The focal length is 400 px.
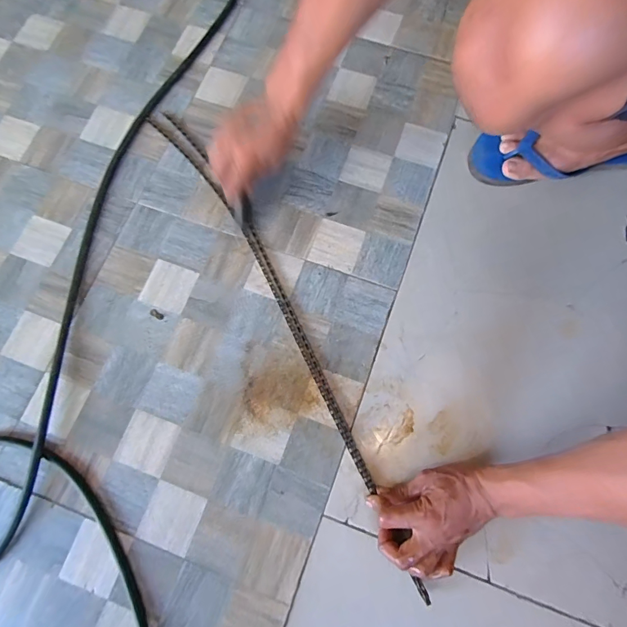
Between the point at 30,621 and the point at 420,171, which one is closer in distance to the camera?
the point at 30,621

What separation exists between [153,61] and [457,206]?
0.539m

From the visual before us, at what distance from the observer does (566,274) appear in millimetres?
550

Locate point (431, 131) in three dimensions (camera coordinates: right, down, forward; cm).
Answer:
(18.0, -27.7, 61.5)

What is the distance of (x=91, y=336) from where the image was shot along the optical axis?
0.537 meters

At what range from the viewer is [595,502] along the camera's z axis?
1.111 feet

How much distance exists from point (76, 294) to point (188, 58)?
1.367ft

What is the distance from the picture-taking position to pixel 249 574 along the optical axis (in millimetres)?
463

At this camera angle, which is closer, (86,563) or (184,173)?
(86,563)

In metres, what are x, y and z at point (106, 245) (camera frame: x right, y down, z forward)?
(-0.295, -0.097, 0.574)

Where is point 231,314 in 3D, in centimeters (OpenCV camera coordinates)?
(-11.1, 0.1, 54.5)

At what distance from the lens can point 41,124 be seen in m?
0.628

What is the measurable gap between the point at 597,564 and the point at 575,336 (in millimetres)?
269

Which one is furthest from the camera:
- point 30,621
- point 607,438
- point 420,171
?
point 420,171

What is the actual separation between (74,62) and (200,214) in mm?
356

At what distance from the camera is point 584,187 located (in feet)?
1.865

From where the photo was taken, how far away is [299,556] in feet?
1.534

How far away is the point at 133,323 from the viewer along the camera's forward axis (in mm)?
543

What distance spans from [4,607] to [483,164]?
0.807 meters

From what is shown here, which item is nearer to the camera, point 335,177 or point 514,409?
point 514,409

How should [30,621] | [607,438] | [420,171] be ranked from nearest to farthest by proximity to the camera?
[607,438]
[30,621]
[420,171]

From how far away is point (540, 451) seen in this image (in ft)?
1.597

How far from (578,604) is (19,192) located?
2.956ft
